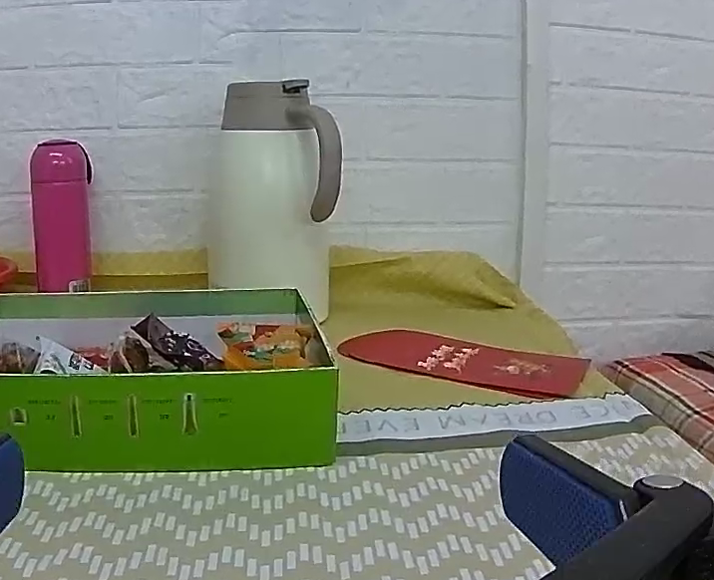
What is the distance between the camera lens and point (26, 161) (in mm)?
812

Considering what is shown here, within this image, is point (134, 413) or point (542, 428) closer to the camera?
point (134, 413)

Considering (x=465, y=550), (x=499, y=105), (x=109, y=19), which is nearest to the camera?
(x=465, y=550)

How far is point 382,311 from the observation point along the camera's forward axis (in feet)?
2.765

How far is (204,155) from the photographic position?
844mm

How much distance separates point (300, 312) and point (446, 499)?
0.249 meters

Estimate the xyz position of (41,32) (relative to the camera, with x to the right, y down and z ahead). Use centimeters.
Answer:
(-36.5, -30.2, 77.8)

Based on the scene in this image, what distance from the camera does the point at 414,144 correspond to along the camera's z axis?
87.9 centimetres

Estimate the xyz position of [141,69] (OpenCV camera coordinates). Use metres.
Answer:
(-0.247, -0.256, 0.808)

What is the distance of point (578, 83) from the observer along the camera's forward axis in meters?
0.888

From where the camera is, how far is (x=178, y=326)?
65.0 cm

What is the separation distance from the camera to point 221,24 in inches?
31.91

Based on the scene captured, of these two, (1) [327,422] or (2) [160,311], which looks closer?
(1) [327,422]

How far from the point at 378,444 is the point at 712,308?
0.700m

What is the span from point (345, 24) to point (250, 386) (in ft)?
1.734

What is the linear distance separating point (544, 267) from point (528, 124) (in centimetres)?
18.4

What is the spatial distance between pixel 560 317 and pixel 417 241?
0.738 ft

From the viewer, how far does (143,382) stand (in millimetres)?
444

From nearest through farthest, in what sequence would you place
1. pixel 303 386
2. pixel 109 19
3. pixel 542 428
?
pixel 303 386, pixel 542 428, pixel 109 19

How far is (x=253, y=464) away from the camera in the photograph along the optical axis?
0.473 m

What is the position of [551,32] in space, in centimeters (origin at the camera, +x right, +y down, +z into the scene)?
(24.9, -31.5, 86.7)

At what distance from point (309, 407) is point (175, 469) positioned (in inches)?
3.82

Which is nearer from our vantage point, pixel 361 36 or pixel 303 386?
pixel 303 386
